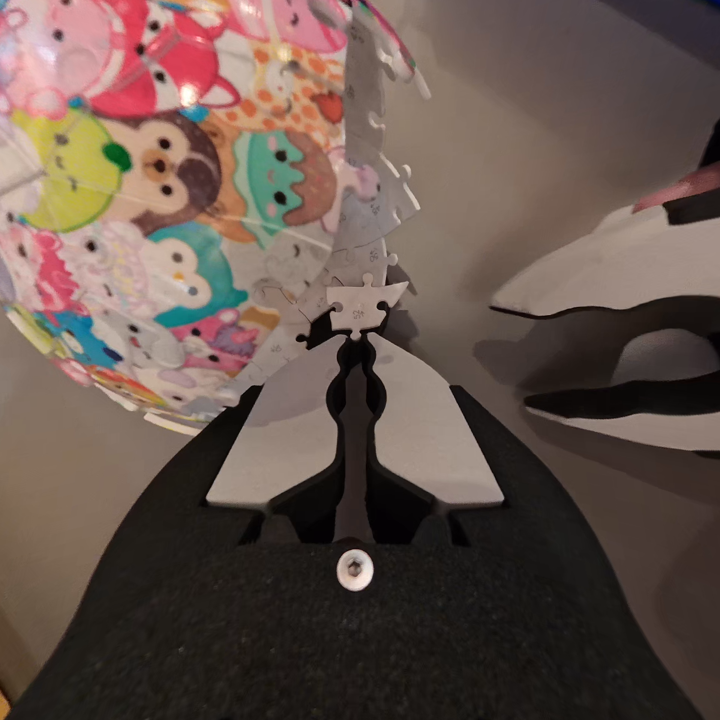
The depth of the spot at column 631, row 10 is 177 millimetres.
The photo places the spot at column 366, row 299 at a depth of 148 millimetres.
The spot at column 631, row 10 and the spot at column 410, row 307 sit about 219 millimetres from each other.
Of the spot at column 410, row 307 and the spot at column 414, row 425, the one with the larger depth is the spot at column 410, row 307.
